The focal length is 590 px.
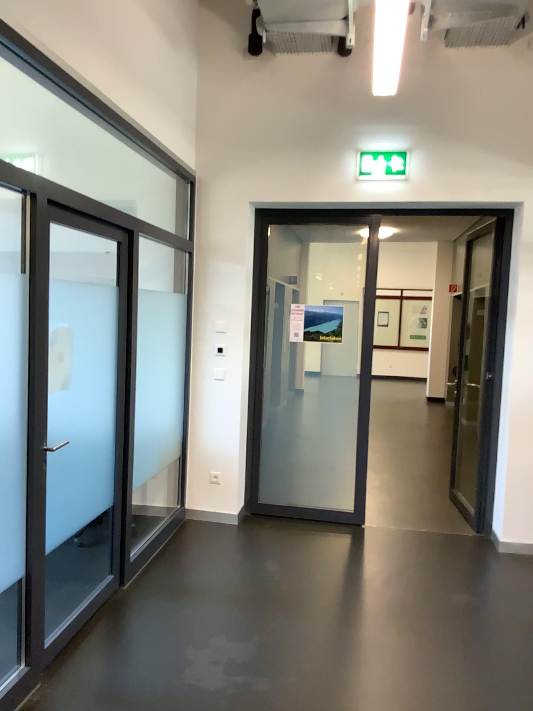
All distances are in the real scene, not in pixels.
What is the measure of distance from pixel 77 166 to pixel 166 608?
9.94ft

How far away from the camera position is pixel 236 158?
171 inches

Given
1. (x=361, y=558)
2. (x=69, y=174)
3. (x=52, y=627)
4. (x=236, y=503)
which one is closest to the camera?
(x=52, y=627)

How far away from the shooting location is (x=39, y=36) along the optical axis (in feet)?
7.60

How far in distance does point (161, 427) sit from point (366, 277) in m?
1.93

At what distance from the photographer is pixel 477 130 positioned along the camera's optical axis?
13.2ft

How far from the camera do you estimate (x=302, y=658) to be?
276cm

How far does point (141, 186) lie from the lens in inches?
173

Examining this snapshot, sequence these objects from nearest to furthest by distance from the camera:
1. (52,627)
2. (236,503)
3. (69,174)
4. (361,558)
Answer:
(52,627) < (361,558) < (69,174) < (236,503)

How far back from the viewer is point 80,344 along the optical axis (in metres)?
2.88

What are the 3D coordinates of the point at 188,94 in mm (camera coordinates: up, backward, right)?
(1859, -4320, -563)

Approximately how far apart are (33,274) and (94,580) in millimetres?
1846

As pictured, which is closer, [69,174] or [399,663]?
[399,663]

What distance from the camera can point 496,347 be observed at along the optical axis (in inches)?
169

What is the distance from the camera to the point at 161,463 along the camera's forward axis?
4438 millimetres

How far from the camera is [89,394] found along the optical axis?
3133 millimetres

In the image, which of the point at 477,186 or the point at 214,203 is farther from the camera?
the point at 214,203

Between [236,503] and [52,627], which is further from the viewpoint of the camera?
[236,503]

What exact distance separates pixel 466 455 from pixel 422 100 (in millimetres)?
2824

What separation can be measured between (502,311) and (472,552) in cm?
170

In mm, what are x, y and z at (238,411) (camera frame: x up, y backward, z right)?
(-475, -4410, -200)

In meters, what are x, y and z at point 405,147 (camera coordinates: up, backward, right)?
(1.40, -4.12, 0.98)

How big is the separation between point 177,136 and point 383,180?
4.80 feet
